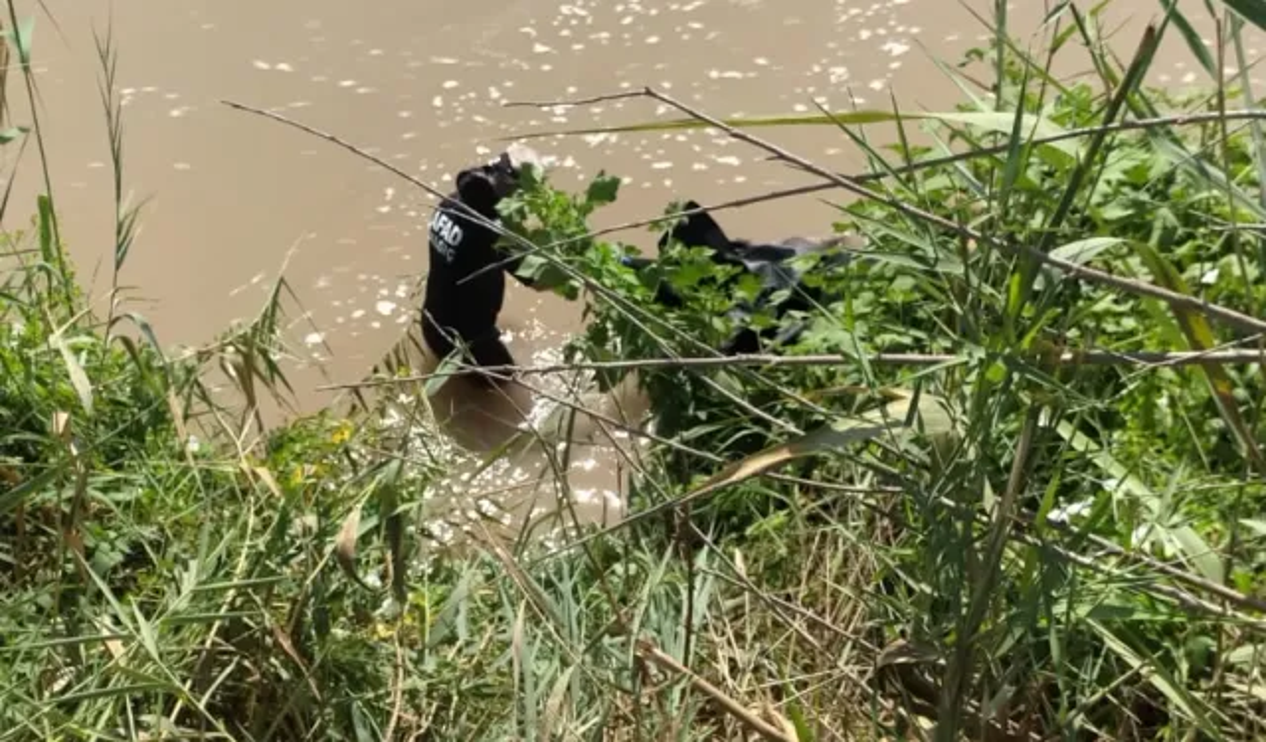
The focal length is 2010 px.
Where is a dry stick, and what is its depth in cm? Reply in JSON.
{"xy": [481, 220], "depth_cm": 390.2}
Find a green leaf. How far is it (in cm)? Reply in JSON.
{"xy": [1205, 343], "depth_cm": 370.0}
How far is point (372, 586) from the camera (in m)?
4.47
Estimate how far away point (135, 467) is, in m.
4.74
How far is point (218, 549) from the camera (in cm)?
431.8
